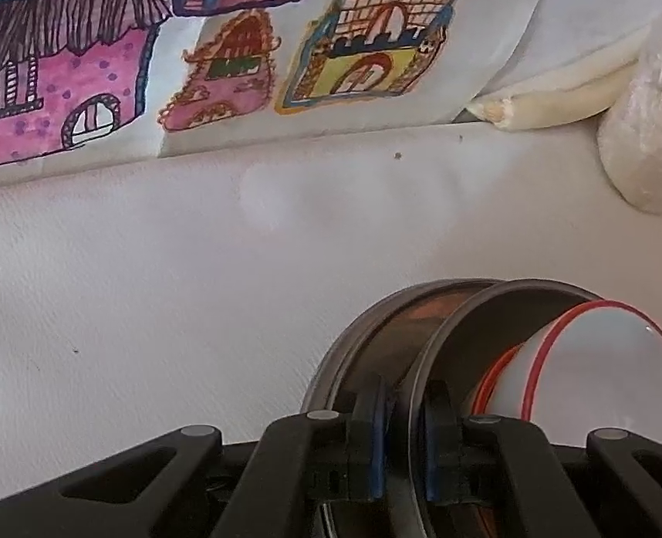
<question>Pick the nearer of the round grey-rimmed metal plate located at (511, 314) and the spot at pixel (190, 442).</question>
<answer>the spot at pixel (190, 442)</answer>
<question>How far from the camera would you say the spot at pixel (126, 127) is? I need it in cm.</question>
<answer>approximately 21.1 cm</answer>
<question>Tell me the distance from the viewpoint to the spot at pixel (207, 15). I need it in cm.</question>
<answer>approximately 18.5 cm</answer>
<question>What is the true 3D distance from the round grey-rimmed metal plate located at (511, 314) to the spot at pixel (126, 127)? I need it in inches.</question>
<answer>approximately 6.2 in</answer>
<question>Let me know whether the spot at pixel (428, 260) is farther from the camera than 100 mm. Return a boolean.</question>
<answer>true</answer>
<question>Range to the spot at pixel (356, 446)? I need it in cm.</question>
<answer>approximately 10.8 cm</answer>
